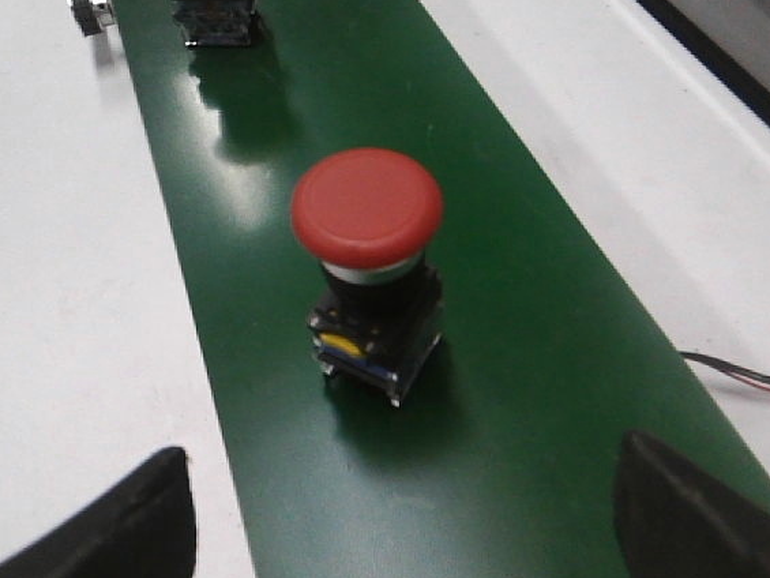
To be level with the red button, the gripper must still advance 6.9 cm.
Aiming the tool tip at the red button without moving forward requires 1.1 cm to the left and 3.6 cm up.
